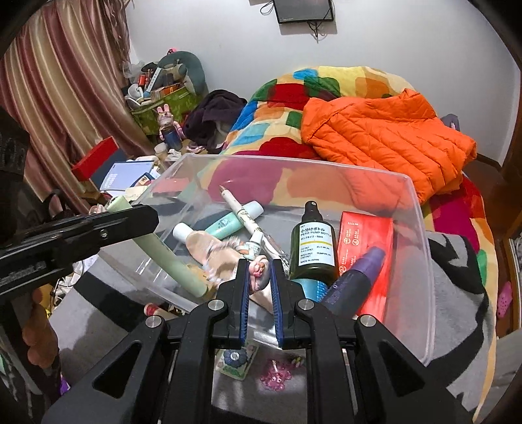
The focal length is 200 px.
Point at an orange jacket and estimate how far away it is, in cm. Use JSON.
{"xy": [397, 133], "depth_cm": 34.2}
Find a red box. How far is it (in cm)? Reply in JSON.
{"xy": [361, 231], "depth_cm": 17.1}
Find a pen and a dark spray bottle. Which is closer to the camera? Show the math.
Pen: at (269, 245), depth ≈ 19.1 cm
Dark spray bottle: at (312, 245), depth ≈ 15.1 cm
Depths: 15.1 < 19.1
Closer: dark spray bottle
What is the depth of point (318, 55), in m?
1.10
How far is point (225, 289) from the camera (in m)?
0.09
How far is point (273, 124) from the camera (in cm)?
58.9
